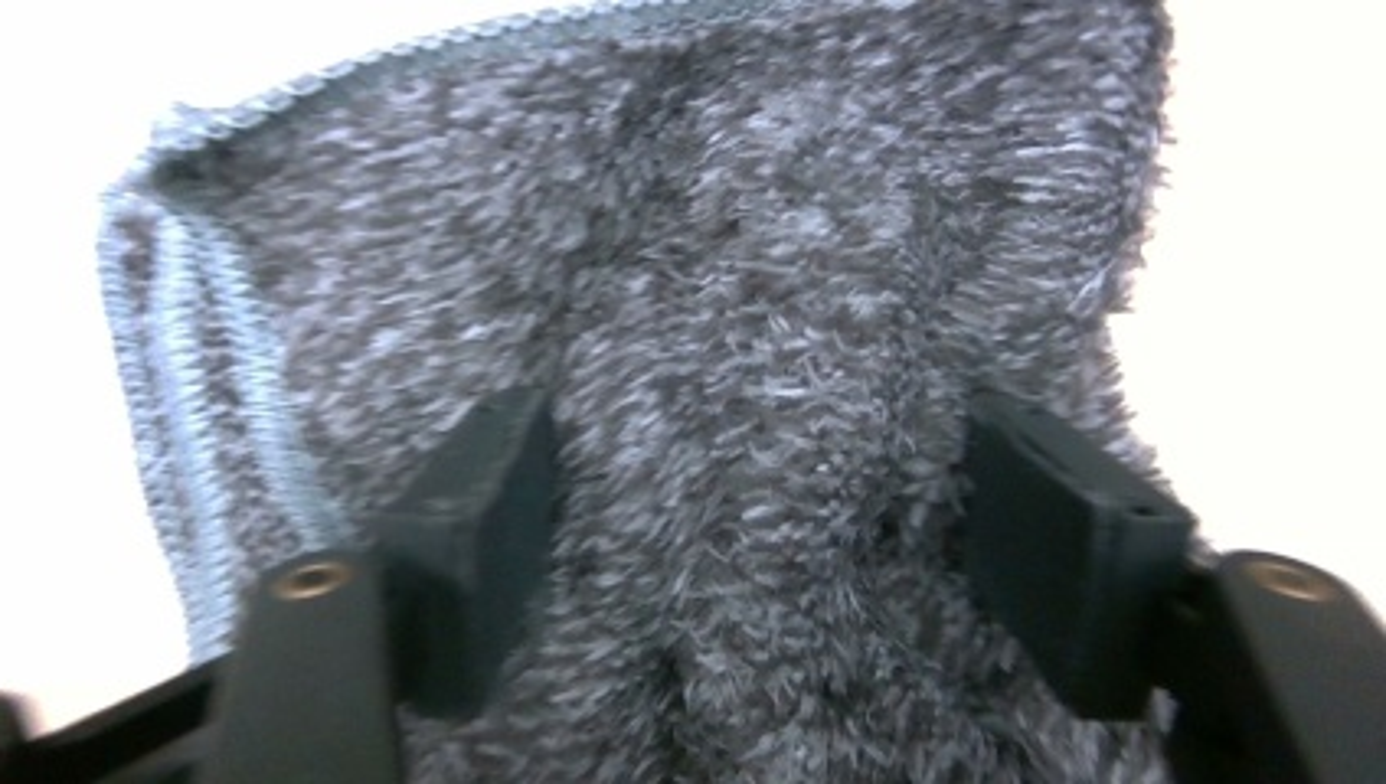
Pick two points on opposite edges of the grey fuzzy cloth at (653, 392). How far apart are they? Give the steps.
Actual size ~ 13.6 cm
Edges: (129, 392), (1116, 392)
Size in pixels = 1116 - 129 = 987 px
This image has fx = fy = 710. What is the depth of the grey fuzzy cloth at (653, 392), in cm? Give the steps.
Distance from the camera = focal length * actual size / size in pixels = 710 * 13.6 / 987 = 9.8 cm
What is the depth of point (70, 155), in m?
0.128
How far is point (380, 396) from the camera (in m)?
0.096
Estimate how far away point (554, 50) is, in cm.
11.4
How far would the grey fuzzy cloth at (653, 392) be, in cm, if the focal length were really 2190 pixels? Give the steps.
Distance from the camera = focal length * actual size / size in pixels = 2190 * 13.6 / 987 = 30.2 cm
